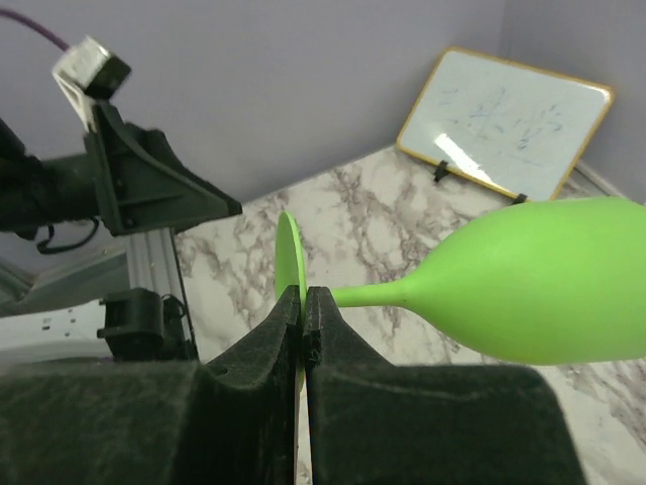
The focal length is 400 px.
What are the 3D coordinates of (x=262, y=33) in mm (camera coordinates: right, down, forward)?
(-95, -322, 604)

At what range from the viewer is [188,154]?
703 millimetres

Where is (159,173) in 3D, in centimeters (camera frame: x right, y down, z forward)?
(-12.8, -5.5, 30.8)

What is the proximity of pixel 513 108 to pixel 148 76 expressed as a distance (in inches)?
23.35

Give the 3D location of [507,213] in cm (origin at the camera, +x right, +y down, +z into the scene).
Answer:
(8.4, -1.4, 18.3)

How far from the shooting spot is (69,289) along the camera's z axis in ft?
2.49

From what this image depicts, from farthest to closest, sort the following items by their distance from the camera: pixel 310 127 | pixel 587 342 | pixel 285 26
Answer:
pixel 310 127 → pixel 285 26 → pixel 587 342

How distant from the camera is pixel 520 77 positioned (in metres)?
0.68

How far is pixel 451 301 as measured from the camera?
167 mm

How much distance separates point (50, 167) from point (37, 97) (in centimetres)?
31.9

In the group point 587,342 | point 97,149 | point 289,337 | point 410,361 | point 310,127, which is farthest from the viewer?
point 310,127

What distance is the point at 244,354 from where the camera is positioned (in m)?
0.08

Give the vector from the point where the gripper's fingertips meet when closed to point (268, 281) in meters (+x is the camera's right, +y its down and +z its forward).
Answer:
(-0.088, 0.044, 0.524)

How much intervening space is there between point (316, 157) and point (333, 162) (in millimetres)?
47

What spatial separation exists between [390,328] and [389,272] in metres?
0.10

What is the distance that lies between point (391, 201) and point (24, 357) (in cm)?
59.2

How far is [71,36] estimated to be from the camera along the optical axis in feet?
1.69

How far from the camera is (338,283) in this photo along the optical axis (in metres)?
0.65

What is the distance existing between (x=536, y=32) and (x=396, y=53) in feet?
0.82

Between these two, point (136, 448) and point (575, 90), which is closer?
point (136, 448)

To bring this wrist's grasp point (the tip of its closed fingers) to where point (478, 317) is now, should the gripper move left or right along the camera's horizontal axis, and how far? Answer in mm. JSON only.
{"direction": "right", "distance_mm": 71}

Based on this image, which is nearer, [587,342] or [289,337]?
[289,337]

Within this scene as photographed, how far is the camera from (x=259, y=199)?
792 mm

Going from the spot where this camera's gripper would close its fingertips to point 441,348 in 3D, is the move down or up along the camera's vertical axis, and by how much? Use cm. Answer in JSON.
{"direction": "down", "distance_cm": 12.8}

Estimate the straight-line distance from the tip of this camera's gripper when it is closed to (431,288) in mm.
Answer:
57

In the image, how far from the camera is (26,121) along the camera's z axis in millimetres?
567

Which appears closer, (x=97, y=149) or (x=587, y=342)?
(x=587, y=342)
